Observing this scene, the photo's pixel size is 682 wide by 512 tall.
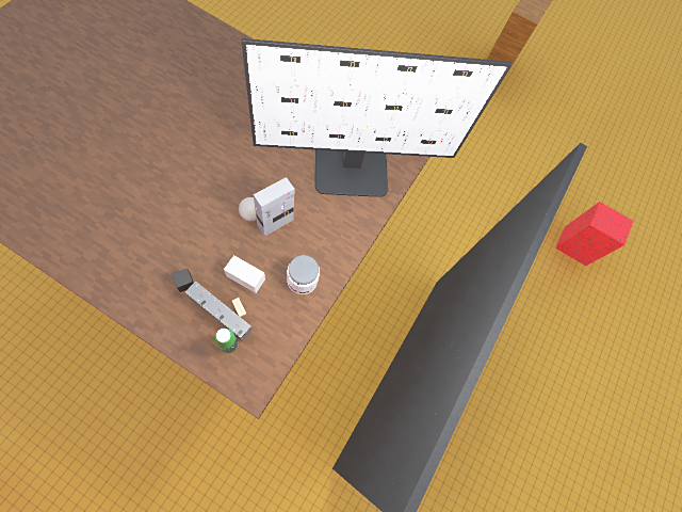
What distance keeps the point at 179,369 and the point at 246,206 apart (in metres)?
1.069

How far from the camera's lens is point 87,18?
1.429m

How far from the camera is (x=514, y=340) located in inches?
84.38

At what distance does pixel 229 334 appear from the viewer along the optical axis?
0.999 m

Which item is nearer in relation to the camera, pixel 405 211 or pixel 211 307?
pixel 211 307

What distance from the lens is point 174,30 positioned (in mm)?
1453

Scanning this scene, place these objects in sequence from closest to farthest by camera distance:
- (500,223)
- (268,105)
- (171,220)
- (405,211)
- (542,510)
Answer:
(268,105) → (171,220) → (500,223) → (542,510) → (405,211)

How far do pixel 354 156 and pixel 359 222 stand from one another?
19.2cm

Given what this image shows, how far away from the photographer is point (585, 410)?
2.060m

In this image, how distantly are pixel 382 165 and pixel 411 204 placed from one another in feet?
3.431

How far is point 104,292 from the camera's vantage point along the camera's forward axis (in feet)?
3.664

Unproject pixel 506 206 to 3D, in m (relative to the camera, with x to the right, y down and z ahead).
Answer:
(0.915, -0.274, 2.422)

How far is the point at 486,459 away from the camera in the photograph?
1929 millimetres

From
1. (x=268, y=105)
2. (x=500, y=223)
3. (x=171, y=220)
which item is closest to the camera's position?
(x=268, y=105)

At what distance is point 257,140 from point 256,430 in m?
1.262

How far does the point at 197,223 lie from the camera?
1.215m

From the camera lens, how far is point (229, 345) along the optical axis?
1.022 meters

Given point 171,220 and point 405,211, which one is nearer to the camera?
point 171,220

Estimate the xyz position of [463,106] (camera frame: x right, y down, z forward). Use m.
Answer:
(0.295, -0.362, 1.061)

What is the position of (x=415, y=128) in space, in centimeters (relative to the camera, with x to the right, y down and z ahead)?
(19.2, -33.1, 113.9)

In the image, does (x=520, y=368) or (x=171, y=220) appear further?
(x=520, y=368)

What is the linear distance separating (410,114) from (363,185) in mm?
282

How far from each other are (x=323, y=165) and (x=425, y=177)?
4.063ft
